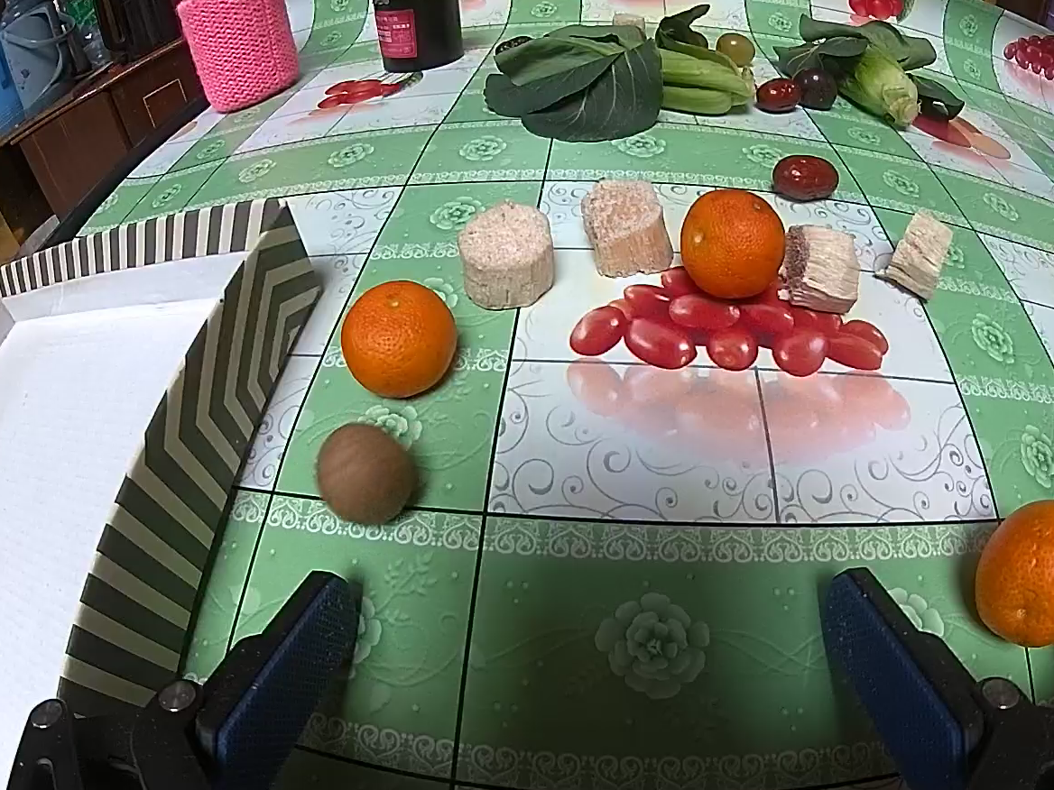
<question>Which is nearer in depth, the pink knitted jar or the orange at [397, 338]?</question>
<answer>the orange</answer>
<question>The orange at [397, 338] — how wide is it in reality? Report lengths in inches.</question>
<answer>1.2 inches</answer>
